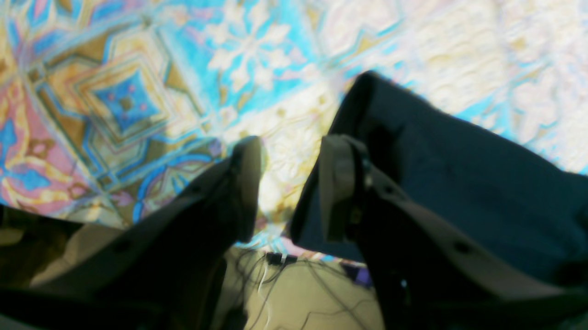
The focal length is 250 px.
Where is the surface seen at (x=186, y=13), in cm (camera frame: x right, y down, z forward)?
(-7.4, -10.1, 16.3)

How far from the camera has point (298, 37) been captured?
184 mm

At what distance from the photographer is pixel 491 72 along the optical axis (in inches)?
9.59

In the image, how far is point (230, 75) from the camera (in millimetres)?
178

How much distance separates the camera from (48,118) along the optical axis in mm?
158

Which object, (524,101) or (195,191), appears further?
(524,101)

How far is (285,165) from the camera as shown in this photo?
7.95 inches

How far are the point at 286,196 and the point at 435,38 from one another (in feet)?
0.620

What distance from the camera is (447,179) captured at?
253 millimetres

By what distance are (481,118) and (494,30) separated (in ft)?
0.273

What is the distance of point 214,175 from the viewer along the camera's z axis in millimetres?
92

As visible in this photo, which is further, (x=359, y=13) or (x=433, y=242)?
(x=359, y=13)

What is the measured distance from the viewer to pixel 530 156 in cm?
27.4

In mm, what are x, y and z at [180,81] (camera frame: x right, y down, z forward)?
(-81, -59, 171)

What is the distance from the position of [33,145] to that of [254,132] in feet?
0.470

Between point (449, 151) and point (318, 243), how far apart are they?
15.7 cm

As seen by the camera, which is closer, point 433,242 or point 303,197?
point 433,242

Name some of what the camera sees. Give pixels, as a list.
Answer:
- floor [299,294]
